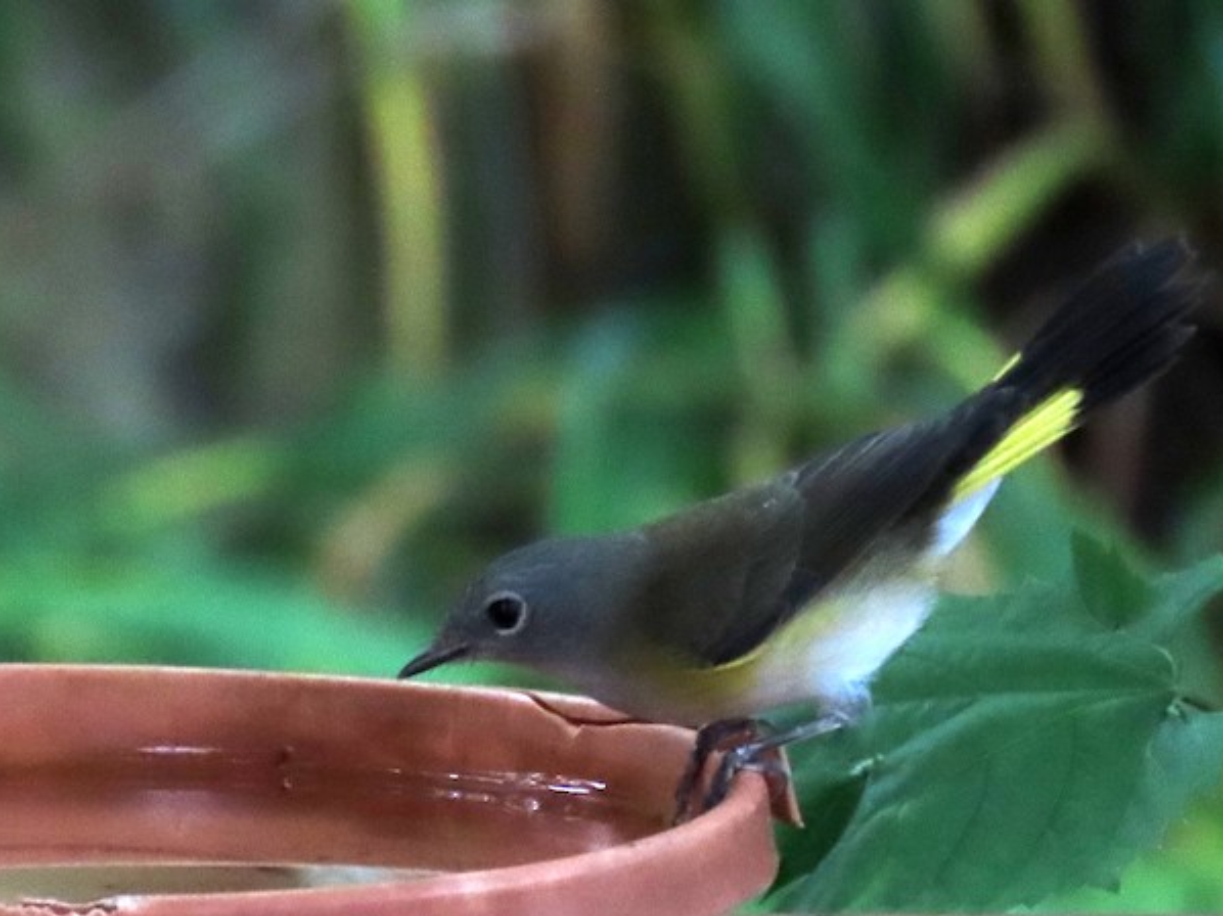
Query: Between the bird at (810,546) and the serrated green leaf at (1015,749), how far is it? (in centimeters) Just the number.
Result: 9.2
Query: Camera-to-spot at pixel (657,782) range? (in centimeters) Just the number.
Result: 65.9
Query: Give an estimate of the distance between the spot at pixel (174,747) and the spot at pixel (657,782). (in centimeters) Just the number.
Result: 7.3
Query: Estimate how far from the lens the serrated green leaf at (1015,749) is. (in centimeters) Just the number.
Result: 67.1
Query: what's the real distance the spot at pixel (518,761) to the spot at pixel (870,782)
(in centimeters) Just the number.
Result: 5.5
